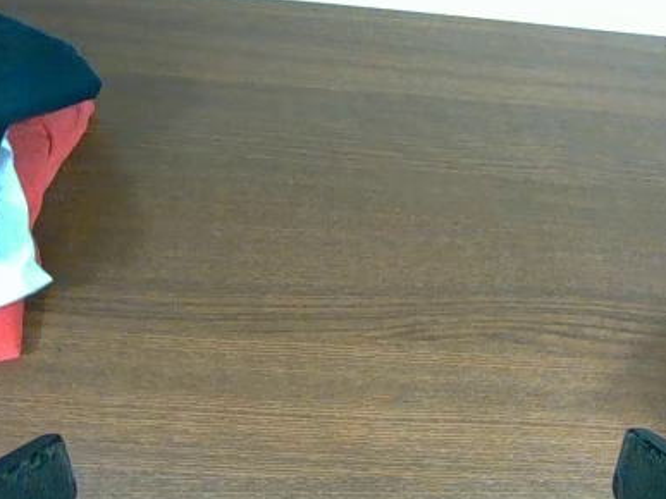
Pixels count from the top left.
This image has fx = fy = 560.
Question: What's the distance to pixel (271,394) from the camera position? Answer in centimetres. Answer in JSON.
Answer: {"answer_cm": 38.4}

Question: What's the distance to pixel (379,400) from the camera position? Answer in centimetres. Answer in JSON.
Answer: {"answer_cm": 38.9}

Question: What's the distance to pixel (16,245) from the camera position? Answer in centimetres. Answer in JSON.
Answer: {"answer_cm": 37.0}

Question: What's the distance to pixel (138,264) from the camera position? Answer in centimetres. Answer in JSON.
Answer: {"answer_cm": 43.5}

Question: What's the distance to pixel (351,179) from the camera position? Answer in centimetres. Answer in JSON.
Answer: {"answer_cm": 50.3}

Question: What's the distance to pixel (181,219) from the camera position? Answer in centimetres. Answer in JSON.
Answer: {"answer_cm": 46.2}

